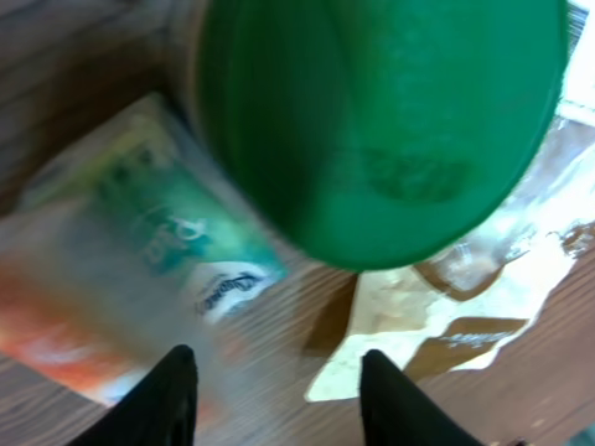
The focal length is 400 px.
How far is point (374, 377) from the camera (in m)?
0.080
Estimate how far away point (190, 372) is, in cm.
8.7
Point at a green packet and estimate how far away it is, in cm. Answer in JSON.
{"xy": [200, 243], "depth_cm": 12.5}
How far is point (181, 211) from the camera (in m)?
0.119
